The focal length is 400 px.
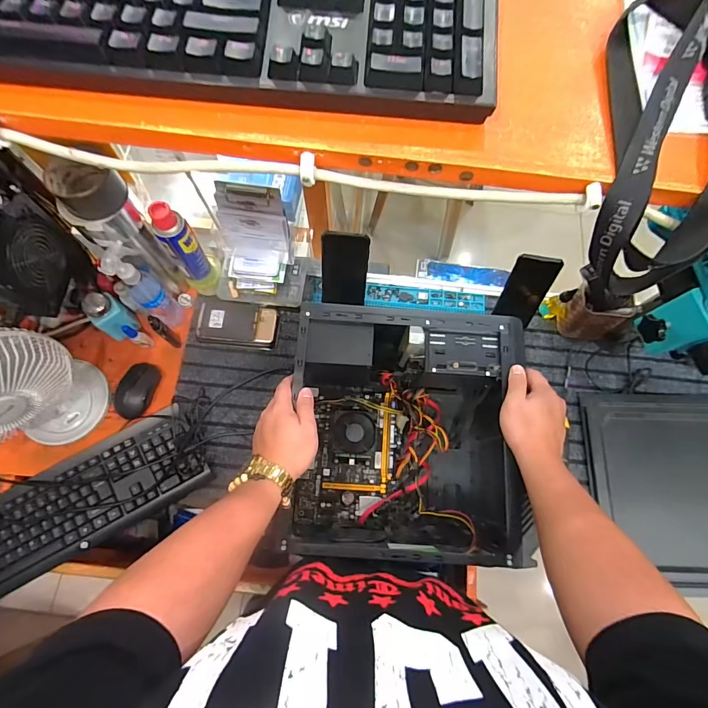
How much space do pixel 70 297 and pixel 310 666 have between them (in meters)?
0.784

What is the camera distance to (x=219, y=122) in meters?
0.276

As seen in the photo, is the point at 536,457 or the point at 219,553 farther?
the point at 536,457

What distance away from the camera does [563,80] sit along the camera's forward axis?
0.939 ft

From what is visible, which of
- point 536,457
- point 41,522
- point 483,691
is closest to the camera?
point 483,691

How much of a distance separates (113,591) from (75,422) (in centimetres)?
47.9

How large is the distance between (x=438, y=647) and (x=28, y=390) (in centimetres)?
59.6

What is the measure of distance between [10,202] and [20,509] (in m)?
0.478

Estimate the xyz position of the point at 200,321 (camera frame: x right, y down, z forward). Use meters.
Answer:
(-0.283, -0.058, 0.745)

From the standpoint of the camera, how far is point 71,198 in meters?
0.527

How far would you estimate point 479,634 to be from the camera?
0.336m

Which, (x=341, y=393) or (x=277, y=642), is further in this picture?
(x=341, y=393)

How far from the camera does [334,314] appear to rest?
60.0cm

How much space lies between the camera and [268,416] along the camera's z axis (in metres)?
0.526

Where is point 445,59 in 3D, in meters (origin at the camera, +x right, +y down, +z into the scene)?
(0.058, -0.184, 0.257)

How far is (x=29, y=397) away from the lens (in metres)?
0.556

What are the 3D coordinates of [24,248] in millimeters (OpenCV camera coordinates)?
(-491, -156, 609)

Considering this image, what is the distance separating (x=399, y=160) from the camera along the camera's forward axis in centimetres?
27.3

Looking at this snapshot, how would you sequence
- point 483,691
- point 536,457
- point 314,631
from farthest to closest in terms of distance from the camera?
1. point 536,457
2. point 314,631
3. point 483,691

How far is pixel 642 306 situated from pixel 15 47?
2.619 ft

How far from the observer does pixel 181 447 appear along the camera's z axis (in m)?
0.666

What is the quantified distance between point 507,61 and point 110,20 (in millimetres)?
261

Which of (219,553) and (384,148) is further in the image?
(219,553)
